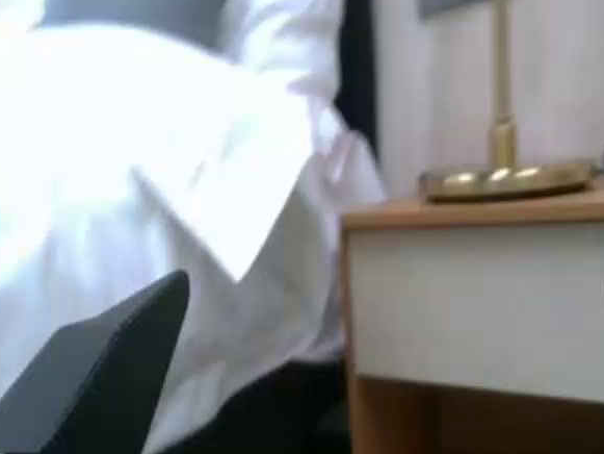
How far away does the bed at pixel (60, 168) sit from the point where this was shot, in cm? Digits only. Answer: 42.1
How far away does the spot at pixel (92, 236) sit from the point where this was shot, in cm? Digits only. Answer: 41.7
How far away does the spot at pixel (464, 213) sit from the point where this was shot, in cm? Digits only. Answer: 56.3
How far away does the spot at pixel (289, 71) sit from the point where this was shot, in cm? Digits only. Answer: 82.9
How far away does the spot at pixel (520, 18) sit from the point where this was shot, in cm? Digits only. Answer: 82.0
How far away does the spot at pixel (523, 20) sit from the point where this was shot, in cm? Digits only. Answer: 81.7
